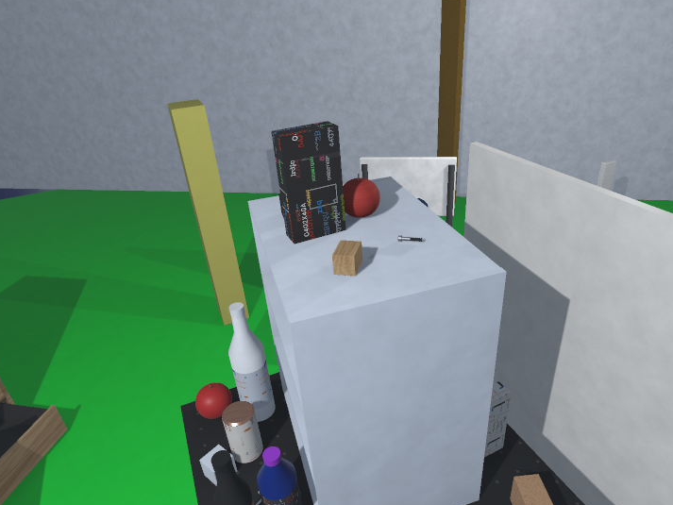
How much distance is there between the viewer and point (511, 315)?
1191 mm

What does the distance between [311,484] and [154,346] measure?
1709mm

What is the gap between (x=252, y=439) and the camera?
3.185 ft

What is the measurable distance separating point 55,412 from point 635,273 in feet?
6.687

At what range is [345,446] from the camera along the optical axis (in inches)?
27.57

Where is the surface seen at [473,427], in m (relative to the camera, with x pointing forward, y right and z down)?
(0.769, 0.228, 0.290)

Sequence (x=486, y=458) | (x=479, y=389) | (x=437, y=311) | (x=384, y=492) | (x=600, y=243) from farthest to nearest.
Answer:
(x=486, y=458) → (x=600, y=243) → (x=384, y=492) → (x=479, y=389) → (x=437, y=311)

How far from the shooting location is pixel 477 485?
853 millimetres

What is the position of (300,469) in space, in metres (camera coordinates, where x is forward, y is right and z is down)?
(0.970, -0.074, 0.451)

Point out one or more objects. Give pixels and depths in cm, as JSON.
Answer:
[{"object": "bottle", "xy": [250, 365], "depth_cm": 101.3}]

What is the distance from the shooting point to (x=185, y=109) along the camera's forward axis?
1.992m

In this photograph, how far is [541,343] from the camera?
1.108m

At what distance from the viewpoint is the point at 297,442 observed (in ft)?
3.340

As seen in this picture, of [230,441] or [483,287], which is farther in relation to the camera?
[230,441]

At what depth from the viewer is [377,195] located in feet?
2.615

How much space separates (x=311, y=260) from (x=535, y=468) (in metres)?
0.642

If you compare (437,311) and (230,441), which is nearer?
(437,311)

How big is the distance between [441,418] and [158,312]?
225.2cm
